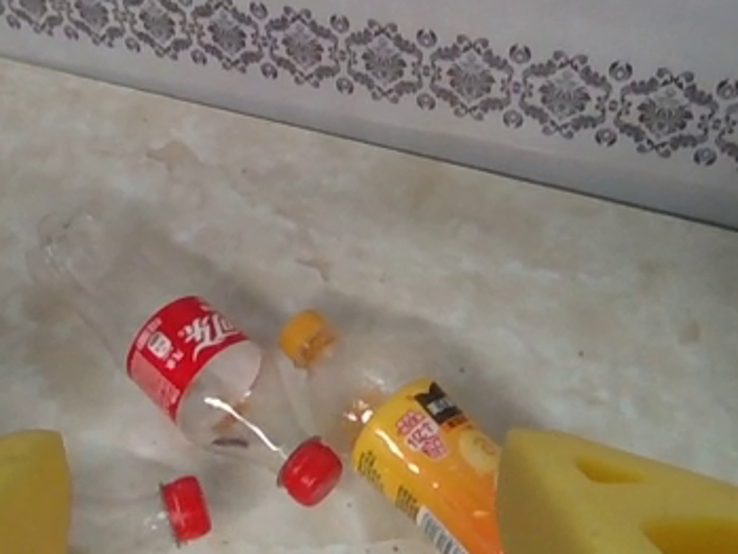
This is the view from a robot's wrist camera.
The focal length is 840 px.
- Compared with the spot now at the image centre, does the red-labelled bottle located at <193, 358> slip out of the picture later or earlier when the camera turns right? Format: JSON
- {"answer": "earlier"}
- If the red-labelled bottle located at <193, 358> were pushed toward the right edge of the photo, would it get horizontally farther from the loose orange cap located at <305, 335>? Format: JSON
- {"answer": "no"}
